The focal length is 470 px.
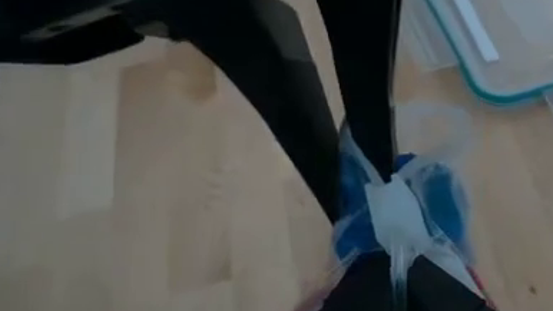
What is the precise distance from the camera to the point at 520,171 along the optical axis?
307 millimetres

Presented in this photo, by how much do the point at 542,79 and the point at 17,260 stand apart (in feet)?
1.35

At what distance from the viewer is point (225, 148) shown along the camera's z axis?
37.1 cm

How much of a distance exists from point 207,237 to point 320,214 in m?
0.08

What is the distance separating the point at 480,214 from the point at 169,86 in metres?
0.27

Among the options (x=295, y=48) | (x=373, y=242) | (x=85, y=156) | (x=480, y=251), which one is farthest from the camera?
(x=85, y=156)

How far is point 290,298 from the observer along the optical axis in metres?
0.30

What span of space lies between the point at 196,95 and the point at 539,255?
0.952 ft

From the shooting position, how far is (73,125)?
41.6cm

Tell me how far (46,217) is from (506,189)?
337mm

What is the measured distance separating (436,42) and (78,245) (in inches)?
12.53

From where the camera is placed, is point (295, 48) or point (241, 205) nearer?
point (295, 48)

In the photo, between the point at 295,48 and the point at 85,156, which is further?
the point at 85,156

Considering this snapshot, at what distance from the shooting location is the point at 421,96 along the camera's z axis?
35.6cm

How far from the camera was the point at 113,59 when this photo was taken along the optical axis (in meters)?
0.45

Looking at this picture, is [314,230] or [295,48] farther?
[314,230]

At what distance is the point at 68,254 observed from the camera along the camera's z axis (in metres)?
0.35

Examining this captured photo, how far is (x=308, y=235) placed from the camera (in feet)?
1.04

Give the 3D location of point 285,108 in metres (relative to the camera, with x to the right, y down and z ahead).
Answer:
(0.003, -0.012, 0.122)

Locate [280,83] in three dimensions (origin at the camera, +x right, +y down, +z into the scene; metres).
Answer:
(0.001, -0.018, 0.119)

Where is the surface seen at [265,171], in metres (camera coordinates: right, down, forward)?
(-0.007, 0.012, 0.352)

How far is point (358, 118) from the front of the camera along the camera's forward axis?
0.388 ft

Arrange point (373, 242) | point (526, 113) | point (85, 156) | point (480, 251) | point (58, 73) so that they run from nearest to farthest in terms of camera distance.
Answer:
point (373, 242)
point (480, 251)
point (526, 113)
point (85, 156)
point (58, 73)
